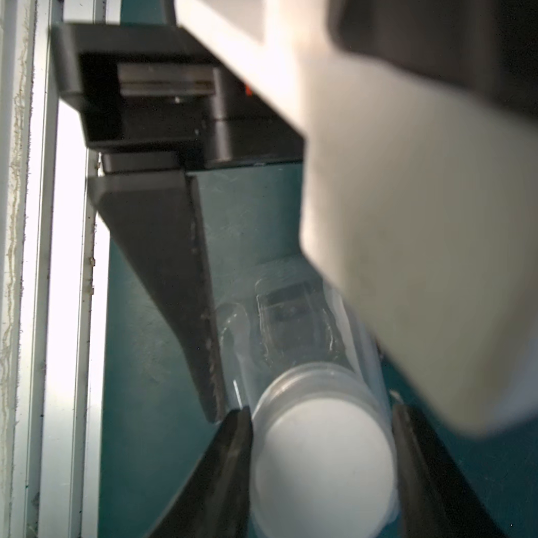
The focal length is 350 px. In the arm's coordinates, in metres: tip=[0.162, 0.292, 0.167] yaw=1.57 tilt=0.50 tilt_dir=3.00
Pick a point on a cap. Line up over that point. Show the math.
Cap: pixel (324, 477)
Going straight down, the gripper lands at: (313, 429)
Gap right in the picture ≈ 0.002 m
Gap up in the picture ≈ -0.006 m
Picture right, in the arm's axes = (cos(yaw), sin(yaw)) = (cos(1.57), sin(1.57)) = (0.001, 1.000)
Picture up, in the arm's axes = (-sin(yaw), cos(yaw)) = (-1.000, 0.001)
Move = gap right × picture right + gap up × picture up = 0.002 × (0.001, 1.000) + (-0.006) × (-1.000, 0.001) = (0.006, 0.002) m
Target = tip + move = (0.162, 0.292) + (0.006, 0.002) = (0.168, 0.294) m
Length of the move = √(0.006² + 0.002²) = 0.006 m
Lined up before the move (within 0.02 m)? 0.006 < 0.02, so yes
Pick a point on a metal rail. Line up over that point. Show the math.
Metal rail: pixel (67, 264)
Going straight down, the gripper lands at: (313, 429)
Gap right in the picture ≈ -0.164 m
Gap up in the picture ≈ 0.032 m
Picture right, in the arm's axes = (cos(yaw), sin(yaw)) = (cos(1.57), sin(1.57)) = (0.001, 1.000)
Picture up, in the arm's axes = (-sin(yaw), cos(yaw)) = (-1.000, 0.001)
Move = gap right × picture right + gap up × picture up = -0.164 × (0.001, 1.000) + 0.032 × (-1.000, 0.001) = (-0.032, -0.164) m
Target = tip + move = (0.162, 0.292) + (-0.032, -0.164) = (0.130, 0.128) m
Length of the move = √((-0.032)² + (-0.164)²) = 0.167 m
Lined up before the move (within 0.02 m)? 0.167 ≥ 0.02, so no
